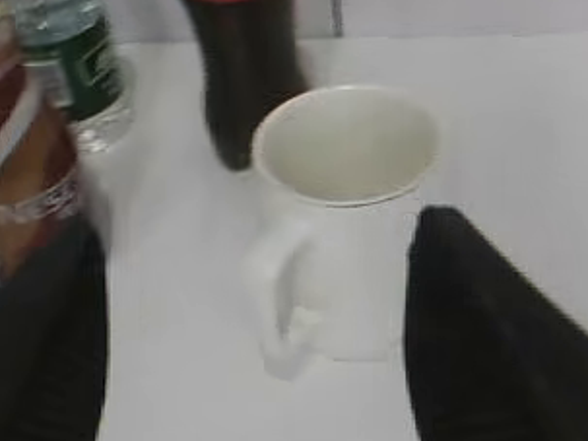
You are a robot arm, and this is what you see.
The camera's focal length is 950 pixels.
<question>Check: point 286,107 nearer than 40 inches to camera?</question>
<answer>Yes.</answer>
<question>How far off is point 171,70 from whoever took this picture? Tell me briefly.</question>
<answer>Around 23.6 inches.</answer>
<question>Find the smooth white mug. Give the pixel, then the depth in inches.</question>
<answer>342,220, 14.5 inches</answer>
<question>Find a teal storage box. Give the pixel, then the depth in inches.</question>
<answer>I can't spot any teal storage box.</answer>
